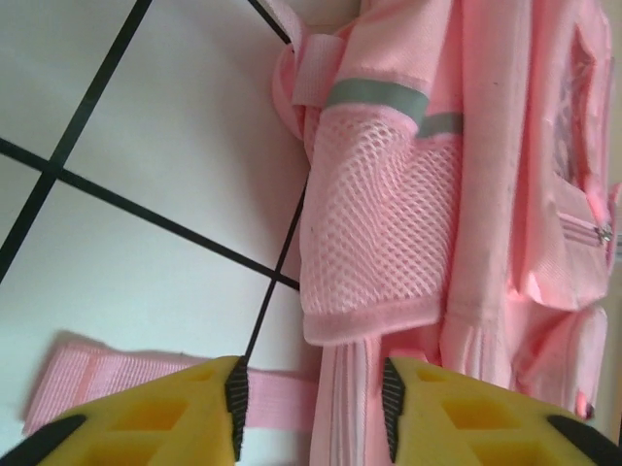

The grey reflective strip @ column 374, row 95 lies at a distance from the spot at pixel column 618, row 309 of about 836 mm.
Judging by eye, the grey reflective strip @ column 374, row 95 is 123 mm from the camera.
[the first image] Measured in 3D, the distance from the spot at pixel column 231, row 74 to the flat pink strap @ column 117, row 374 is 122 mm.
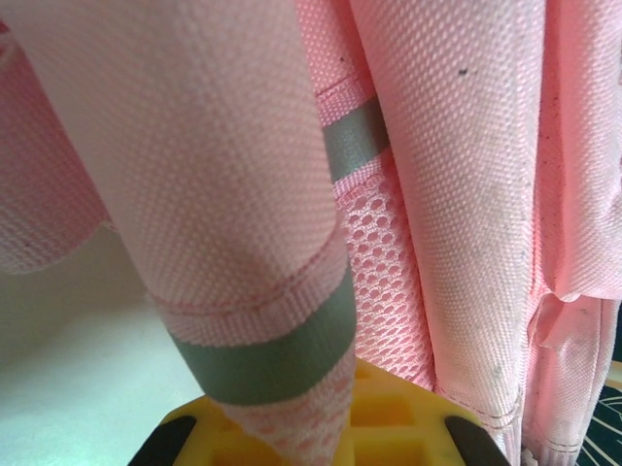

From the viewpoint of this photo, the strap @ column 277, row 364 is 53 mm away.
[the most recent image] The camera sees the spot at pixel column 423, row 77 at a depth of 67 mm.
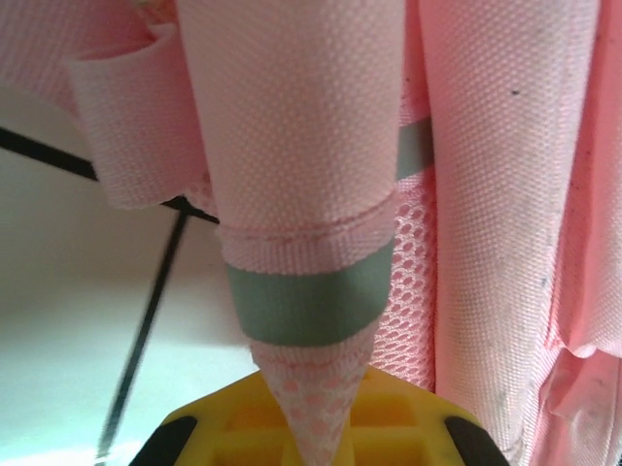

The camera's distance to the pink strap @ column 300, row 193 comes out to 50 mm.
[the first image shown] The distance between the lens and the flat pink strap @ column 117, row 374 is 132 mm.
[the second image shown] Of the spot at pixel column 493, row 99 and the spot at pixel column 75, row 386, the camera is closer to the spot at pixel column 493, row 99.
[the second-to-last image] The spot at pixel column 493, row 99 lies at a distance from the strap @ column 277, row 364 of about 57 mm.
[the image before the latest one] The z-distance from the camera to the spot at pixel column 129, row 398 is 103 mm.
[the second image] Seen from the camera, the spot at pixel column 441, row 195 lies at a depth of 77 mm.
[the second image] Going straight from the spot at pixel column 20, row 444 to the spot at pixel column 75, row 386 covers 14 mm.
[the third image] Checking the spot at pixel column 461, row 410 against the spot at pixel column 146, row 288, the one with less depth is the spot at pixel column 461, row 410.
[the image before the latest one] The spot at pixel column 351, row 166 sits 81 mm from the camera.
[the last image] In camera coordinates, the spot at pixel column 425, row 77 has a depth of 70 mm.
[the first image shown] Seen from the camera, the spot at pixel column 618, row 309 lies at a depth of 715 mm.
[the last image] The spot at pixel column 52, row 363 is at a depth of 90 mm.
